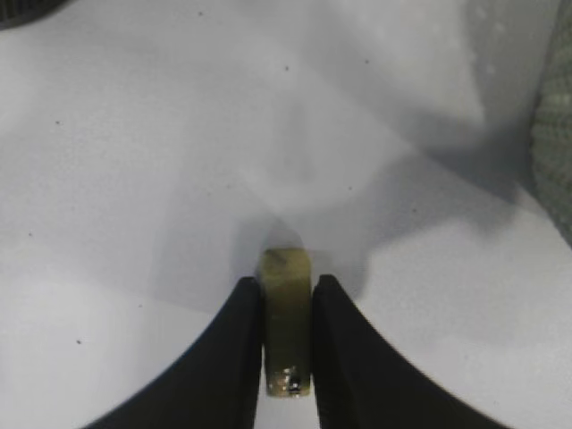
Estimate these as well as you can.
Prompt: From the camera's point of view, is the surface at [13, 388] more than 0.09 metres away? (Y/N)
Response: Y

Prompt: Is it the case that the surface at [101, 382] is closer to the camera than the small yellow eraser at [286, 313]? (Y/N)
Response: N

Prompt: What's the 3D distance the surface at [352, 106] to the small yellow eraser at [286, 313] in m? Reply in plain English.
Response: approx 0.057 metres

